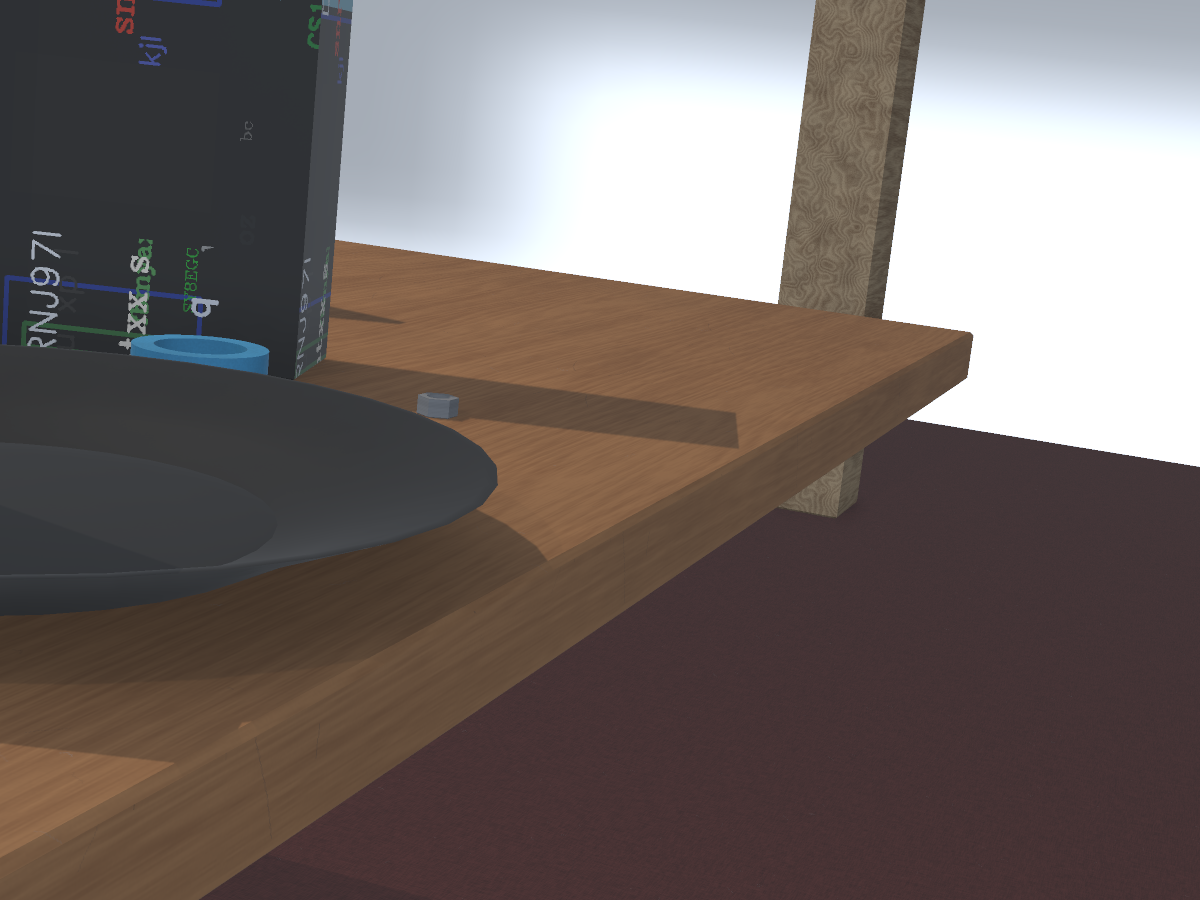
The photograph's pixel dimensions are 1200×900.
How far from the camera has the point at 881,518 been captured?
370.3cm

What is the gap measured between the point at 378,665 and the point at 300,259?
32.8cm

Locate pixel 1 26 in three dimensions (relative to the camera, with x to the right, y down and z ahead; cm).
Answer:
(-22.2, -15.7, 67.0)

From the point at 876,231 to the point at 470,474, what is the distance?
10.392 feet

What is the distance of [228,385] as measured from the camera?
1.824 feet

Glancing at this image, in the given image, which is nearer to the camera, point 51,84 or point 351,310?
point 51,84

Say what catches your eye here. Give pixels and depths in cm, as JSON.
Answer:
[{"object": "nut", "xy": [437, 405], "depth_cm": 64.5}]

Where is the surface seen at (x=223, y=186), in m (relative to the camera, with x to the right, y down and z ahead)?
(-0.141, -0.098, 0.676)

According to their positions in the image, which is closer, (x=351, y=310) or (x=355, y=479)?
(x=355, y=479)

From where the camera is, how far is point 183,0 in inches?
26.14

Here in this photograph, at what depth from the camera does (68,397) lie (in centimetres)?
54.7

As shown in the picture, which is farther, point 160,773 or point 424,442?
point 424,442

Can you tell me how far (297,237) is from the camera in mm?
678

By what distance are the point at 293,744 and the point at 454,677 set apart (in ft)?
0.245

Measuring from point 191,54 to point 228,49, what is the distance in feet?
0.046

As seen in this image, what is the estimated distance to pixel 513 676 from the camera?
0.456 meters

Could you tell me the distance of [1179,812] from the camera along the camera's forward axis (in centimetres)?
224.6

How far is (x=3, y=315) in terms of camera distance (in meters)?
0.691
